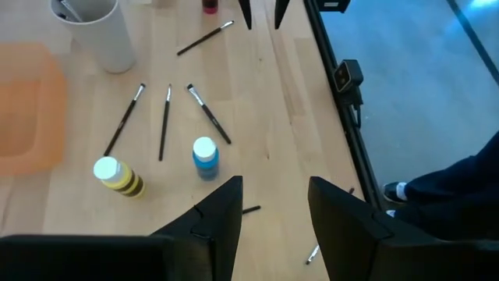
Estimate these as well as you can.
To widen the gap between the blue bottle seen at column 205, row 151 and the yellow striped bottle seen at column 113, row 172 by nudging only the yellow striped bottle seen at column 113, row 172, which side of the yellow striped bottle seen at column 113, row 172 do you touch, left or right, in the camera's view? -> right
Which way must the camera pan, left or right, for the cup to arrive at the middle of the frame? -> left
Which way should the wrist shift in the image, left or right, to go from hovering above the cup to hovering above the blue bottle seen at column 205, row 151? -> right
